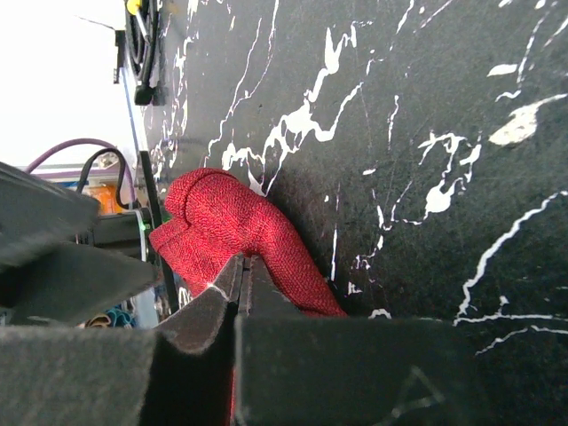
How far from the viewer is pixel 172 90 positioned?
0.294 metres

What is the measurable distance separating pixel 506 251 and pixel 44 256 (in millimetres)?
245

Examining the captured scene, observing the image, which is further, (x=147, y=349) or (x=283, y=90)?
(x=283, y=90)

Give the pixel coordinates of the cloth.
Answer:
(231, 222)

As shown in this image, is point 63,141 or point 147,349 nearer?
point 147,349

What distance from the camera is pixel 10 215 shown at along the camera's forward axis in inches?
5.35

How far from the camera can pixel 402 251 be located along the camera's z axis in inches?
3.89

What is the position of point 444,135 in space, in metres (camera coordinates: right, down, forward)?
(0.035, -0.017, 0.085)

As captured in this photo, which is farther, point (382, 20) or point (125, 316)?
point (125, 316)

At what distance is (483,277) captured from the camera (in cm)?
8.0

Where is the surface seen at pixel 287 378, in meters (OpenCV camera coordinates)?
(0.000, 0.013, 0.031)

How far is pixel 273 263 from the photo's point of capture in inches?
5.24

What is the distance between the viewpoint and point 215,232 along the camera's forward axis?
0.150 meters

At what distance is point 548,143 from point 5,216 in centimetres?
16.3

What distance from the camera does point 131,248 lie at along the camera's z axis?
1.259ft

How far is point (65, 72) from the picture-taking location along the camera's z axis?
0.526 meters

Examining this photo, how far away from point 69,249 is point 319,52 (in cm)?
19.5

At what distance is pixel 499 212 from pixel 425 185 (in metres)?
0.018
